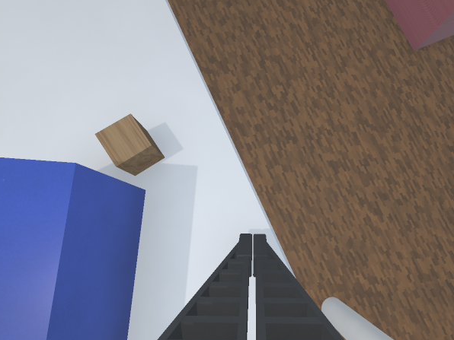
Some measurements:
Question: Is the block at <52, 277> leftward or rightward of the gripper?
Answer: left

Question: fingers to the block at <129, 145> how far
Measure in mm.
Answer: 99 mm

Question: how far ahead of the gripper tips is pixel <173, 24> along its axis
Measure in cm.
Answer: 7 cm

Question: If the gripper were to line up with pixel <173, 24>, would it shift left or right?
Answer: left

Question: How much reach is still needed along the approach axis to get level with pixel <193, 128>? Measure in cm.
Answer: 4 cm

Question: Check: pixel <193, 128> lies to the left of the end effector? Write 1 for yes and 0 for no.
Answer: 1

